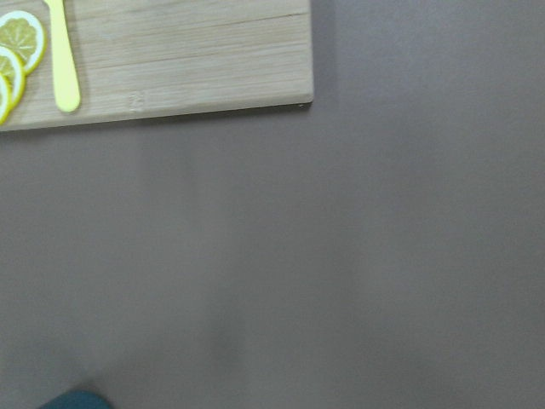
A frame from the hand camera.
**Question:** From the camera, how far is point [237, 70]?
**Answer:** 31.2 cm

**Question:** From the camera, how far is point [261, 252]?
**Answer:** 32.1 cm

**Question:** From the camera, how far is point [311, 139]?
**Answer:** 31.6 cm

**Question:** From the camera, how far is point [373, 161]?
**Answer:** 30.6 cm

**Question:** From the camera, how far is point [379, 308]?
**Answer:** 30.2 cm

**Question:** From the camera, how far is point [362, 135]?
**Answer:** 30.8 cm

